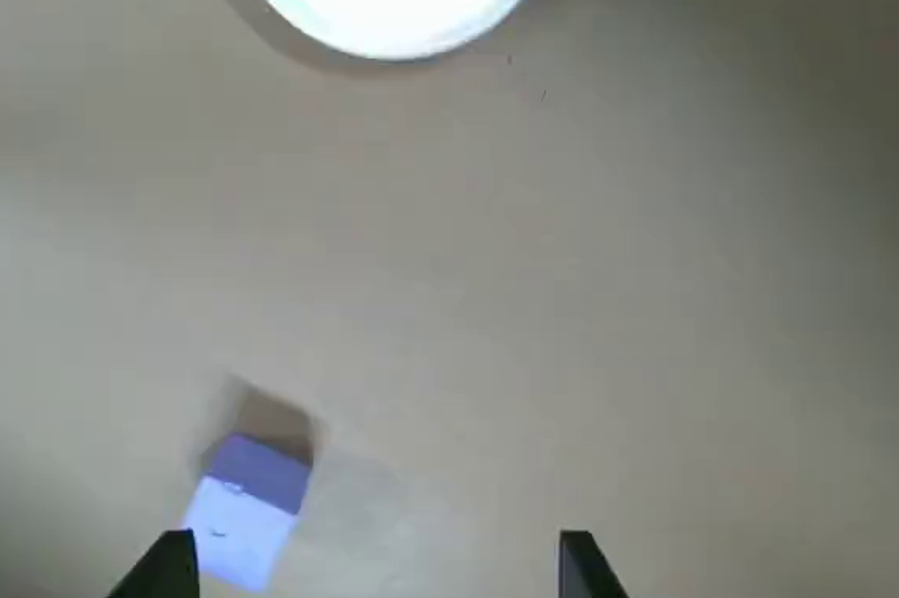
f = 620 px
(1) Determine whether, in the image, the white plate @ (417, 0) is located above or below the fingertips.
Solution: above
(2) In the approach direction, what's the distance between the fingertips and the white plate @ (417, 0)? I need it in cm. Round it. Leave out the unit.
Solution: 21
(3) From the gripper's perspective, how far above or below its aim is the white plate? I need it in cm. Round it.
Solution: 21 up
